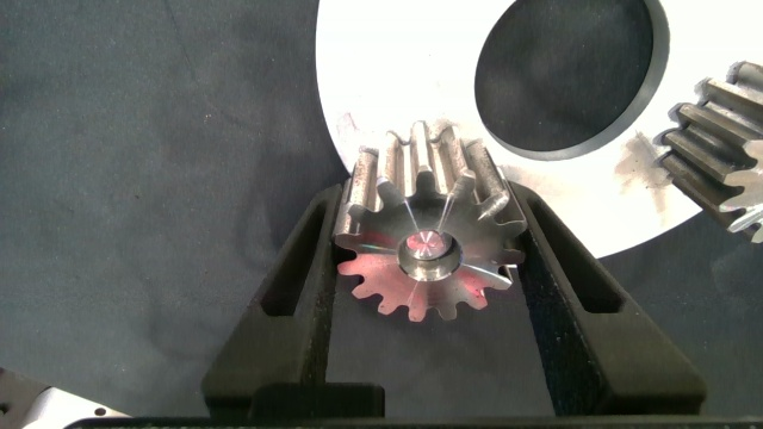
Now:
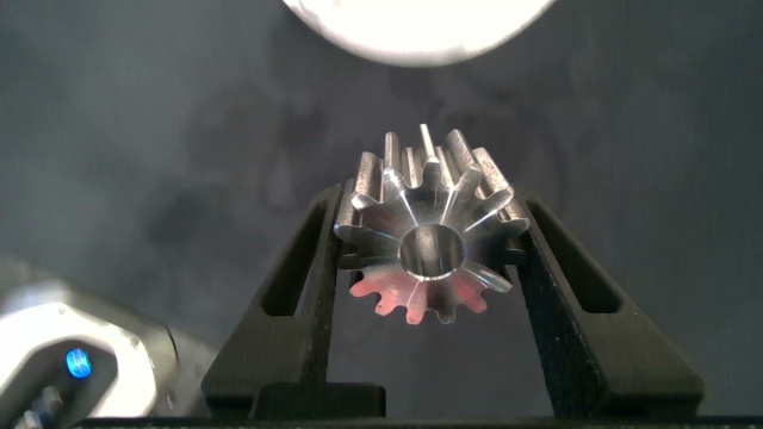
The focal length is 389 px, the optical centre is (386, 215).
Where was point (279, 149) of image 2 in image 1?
[360, 319]
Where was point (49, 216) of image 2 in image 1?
[102, 360]
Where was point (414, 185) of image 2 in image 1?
moved
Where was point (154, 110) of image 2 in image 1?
[225, 280]
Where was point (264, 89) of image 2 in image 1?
hidden
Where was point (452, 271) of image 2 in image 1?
moved
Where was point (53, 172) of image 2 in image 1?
[109, 326]
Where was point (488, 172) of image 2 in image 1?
on the gripper
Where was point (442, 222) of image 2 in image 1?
moved
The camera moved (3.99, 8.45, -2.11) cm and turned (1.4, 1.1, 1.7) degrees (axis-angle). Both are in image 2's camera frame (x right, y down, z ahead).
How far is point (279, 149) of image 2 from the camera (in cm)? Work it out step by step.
In image 1: (360, 319)
Lens distortion: small
With the camera's turn undone = (360, 319) rotated by (-1.4, -1.1, -1.7) degrees = (356, 330)
Parallax in y = 330 - 149 = 181 px
Pixels from centre = 330 - 215 = 115 px
Depth = (focal length · move down - pixels from centre · move ahead) / parallax = (389 · 8.45 - 115 · (-2.11)) / 181 = (3287.05 - (-242.65)) / 181 = 3529.7 / 181 = 19.5 cm
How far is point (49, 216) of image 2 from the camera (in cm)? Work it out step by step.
In image 1: (102, 360)
Lens distortion: small
With the camera's turn undone = (102, 360) rotated by (-1.4, -1.1, -1.7) degrees = (92, 382)
Parallax in y = 382 - 216 = 166 px
Pixels from centre = 382 - 215 = 167 px
Depth = (focal length · move down - pixels from centre · move ahead) / parallax = (389 · 8.45 - 167 · (-2.11)) / 166 = (3287.05 - (-352.37)) / 166 = 3639.42 / 166 = 21.9 cm
